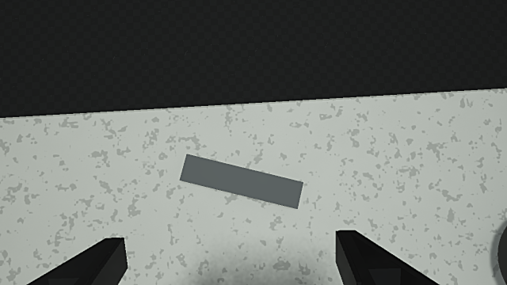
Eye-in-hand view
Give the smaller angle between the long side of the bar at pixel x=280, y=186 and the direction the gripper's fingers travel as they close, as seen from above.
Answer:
~15°
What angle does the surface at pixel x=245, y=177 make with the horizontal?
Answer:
~0°
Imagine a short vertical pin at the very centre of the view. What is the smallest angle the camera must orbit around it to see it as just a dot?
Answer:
~9°
